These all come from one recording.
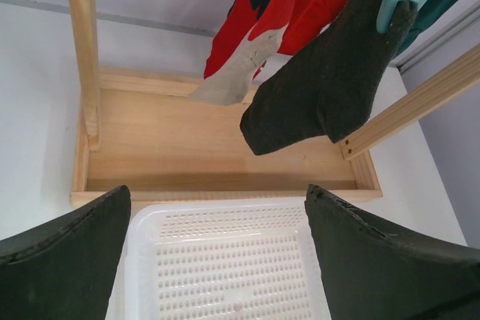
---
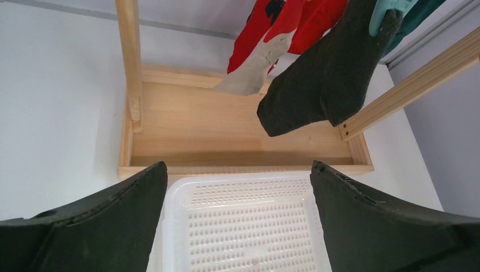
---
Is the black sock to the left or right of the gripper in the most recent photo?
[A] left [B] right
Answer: [B]
